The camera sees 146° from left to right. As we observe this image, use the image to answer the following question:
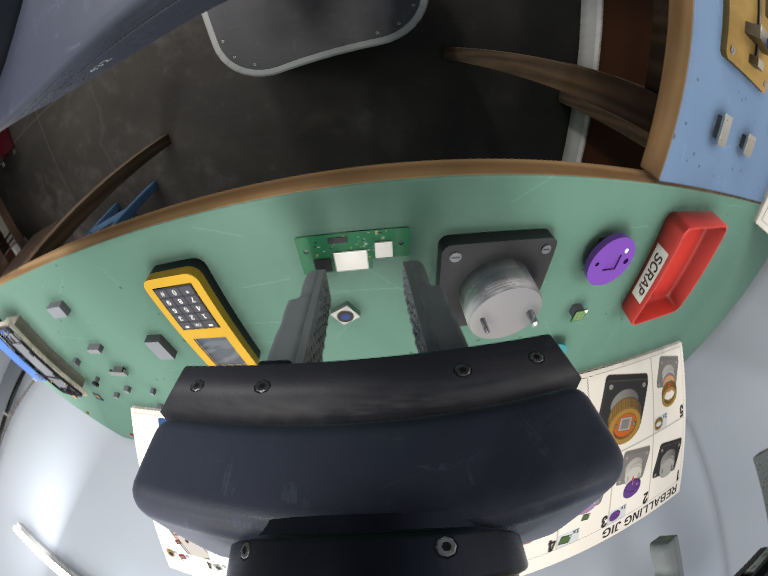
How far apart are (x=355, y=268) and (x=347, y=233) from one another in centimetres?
2.4

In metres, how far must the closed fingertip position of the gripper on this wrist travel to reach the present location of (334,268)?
0.025

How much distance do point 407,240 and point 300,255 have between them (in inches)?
2.43

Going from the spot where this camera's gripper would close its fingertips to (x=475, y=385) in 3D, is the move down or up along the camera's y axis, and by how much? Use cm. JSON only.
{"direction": "down", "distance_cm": 2.6}

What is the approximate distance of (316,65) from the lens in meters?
0.692

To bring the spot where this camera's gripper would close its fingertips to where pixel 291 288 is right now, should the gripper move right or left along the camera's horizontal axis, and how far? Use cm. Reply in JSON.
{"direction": "left", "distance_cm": 5.0}

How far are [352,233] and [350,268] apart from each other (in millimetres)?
24

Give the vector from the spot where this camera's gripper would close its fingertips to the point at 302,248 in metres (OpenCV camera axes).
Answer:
(-0.036, -0.019, 0.001)

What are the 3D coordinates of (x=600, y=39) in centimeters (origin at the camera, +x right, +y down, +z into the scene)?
(66.6, -76.5, 52.6)

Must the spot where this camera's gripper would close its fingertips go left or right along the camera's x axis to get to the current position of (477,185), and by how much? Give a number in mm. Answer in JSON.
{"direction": "right", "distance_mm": 59}

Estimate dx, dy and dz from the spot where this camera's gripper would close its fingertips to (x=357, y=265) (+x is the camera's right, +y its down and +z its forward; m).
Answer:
(-0.006, -0.009, 0.012)

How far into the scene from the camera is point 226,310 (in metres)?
0.187

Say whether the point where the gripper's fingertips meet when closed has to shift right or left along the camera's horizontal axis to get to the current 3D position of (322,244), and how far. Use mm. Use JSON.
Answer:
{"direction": "left", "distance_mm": 24}

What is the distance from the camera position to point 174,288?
6.20 inches

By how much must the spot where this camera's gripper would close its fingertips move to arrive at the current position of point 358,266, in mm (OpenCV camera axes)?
(-5, -9, 12)

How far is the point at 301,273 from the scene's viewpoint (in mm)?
180

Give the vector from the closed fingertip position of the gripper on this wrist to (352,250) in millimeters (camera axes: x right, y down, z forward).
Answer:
(-8, -17, 5)

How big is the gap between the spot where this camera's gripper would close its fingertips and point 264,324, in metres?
0.098

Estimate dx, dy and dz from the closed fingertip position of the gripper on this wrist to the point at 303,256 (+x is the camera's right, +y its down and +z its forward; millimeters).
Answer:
(-36, -14, 5)

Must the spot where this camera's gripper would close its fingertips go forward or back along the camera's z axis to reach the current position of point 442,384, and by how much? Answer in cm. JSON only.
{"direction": "back", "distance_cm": 9.6}
